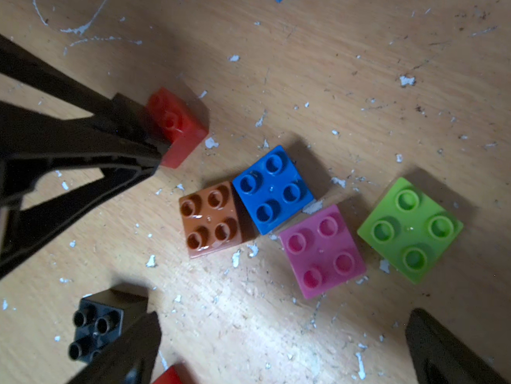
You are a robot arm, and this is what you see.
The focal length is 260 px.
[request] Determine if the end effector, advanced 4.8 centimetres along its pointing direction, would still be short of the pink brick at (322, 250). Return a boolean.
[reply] False
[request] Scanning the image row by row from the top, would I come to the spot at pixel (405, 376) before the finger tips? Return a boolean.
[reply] False.
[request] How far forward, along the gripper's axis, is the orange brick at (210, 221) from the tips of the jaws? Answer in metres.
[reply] 0.05 metres or so.
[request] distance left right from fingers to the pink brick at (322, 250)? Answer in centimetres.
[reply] It comes to 2 centimetres to the right.
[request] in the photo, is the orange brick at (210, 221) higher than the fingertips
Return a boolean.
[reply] True.
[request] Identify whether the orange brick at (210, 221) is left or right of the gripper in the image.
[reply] Left!
